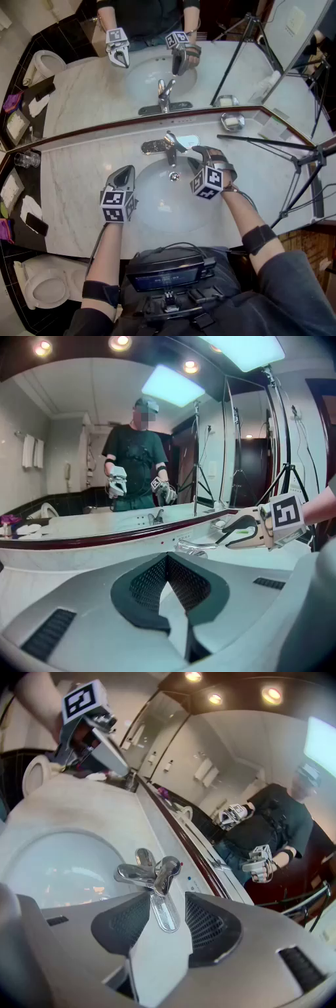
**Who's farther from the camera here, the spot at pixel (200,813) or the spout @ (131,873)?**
spot at pixel (200,813)

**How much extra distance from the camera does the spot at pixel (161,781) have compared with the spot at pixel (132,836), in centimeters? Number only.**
97

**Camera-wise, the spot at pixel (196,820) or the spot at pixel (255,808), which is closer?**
spot at pixel (255,808)

